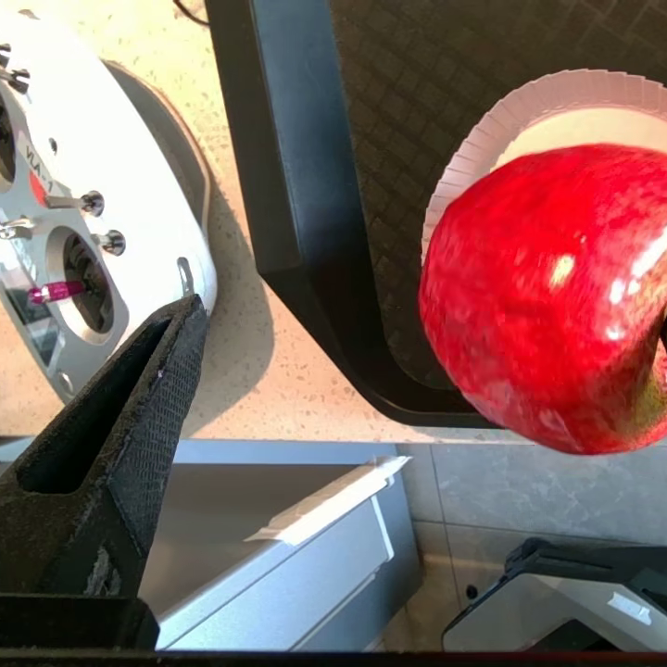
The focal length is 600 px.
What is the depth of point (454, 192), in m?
0.212
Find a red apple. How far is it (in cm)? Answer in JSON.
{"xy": [590, 234], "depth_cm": 12.8}
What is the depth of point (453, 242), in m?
0.146
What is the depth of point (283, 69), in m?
0.222
